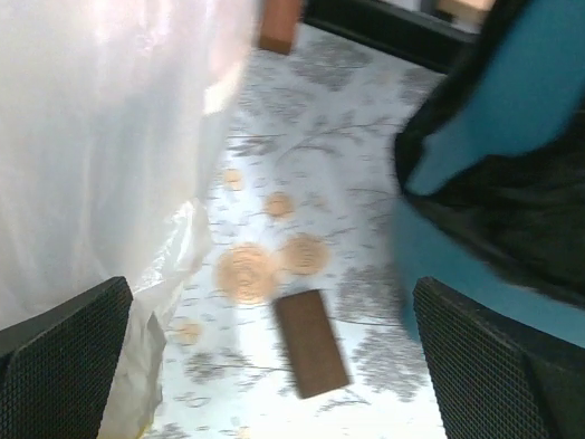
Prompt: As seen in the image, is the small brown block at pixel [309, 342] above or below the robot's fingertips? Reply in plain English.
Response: The small brown block at pixel [309, 342] appears below the robot's fingertips in the image.

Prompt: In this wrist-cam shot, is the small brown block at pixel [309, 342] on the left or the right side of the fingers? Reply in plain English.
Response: From the hand's current position, the small brown block at pixel [309, 342] is to the right.

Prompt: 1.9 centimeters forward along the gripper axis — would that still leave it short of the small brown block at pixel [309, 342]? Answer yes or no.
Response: yes

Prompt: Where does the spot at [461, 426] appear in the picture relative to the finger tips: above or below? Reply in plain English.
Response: The spot at [461, 426] appears below the finger tips in the picture.

